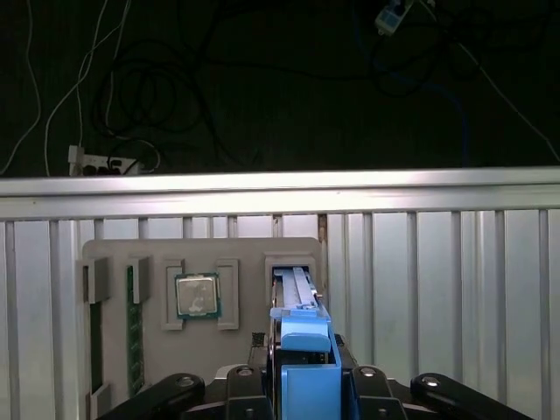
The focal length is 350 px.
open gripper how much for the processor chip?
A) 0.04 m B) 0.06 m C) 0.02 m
A

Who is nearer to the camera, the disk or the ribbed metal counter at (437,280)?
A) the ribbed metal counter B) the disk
B

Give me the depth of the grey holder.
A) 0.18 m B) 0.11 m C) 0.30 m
C

